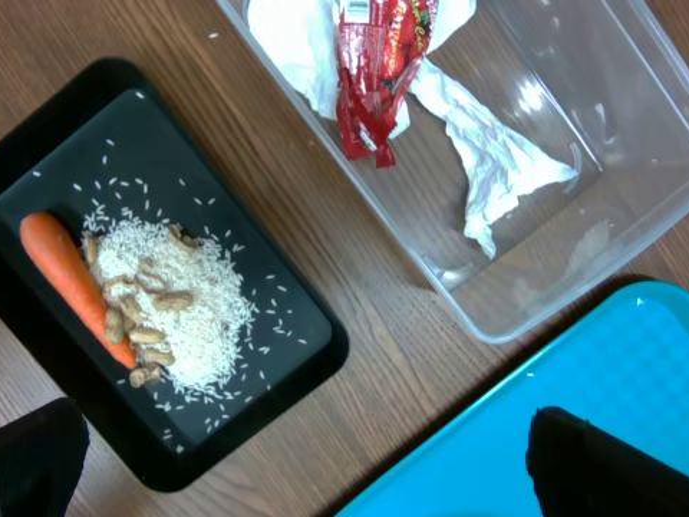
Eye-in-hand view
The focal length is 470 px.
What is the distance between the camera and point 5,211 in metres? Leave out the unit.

0.336

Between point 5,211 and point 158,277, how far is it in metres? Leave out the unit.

0.130

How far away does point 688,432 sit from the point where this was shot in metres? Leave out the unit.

0.397

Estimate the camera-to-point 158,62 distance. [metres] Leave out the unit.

0.338

